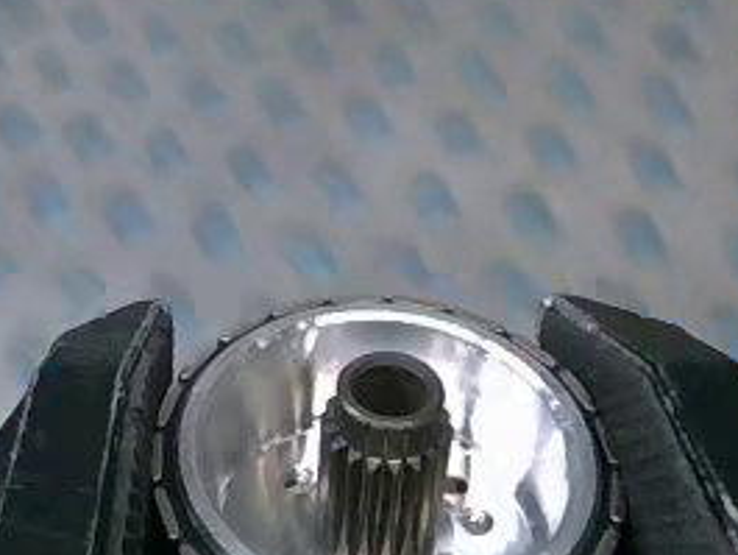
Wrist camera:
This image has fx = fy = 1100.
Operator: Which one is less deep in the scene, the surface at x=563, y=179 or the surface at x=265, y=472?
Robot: the surface at x=265, y=472
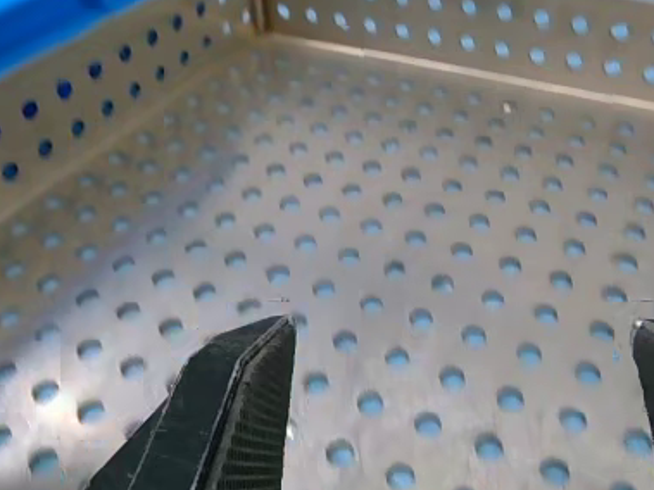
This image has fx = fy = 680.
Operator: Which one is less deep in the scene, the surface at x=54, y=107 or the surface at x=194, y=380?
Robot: the surface at x=194, y=380
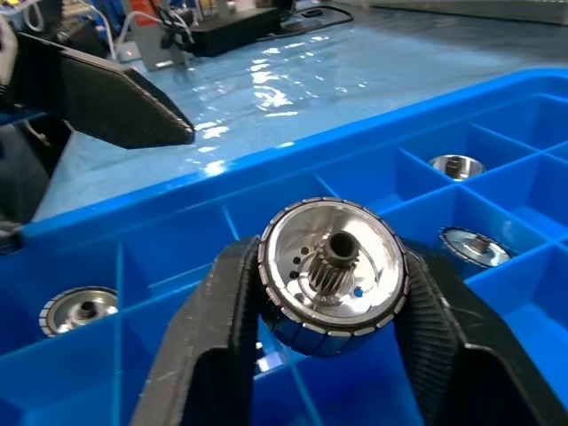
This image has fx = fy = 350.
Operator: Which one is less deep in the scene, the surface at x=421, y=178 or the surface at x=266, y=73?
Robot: the surface at x=421, y=178
